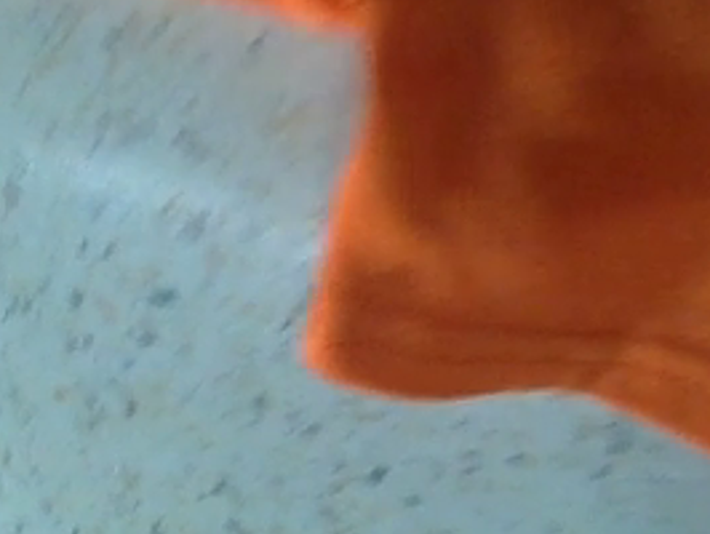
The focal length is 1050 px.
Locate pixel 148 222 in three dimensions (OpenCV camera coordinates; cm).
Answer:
(-3.6, -0.8, 17.8)

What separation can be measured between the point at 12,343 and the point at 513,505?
97 millimetres

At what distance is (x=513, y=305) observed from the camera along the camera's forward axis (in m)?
0.150

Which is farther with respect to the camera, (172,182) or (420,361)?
(172,182)

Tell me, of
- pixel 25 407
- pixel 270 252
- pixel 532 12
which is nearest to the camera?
pixel 532 12

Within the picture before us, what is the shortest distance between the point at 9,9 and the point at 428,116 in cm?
7.6

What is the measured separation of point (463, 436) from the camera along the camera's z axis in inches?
6.85

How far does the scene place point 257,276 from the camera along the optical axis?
176 mm

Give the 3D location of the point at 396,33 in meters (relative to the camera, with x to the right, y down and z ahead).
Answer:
(0.006, -0.033, 0.148)

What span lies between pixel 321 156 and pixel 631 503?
0.073 m

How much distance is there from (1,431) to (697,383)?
0.427 feet

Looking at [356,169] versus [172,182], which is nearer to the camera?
[356,169]

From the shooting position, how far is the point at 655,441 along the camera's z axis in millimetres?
165

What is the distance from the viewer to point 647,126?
0.472ft

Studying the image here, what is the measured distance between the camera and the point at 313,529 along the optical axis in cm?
18.9

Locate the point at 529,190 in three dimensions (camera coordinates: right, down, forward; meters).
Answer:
(0.024, -0.011, 0.146)

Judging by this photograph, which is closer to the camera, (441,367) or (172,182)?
(441,367)

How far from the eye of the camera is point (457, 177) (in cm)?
14.6

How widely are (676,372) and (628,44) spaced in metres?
0.048

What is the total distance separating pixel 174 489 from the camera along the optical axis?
0.196m

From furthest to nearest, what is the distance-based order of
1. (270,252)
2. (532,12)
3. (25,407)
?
(25,407) → (270,252) → (532,12)

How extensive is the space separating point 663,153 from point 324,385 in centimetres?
6.8

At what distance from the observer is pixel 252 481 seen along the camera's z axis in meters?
0.190
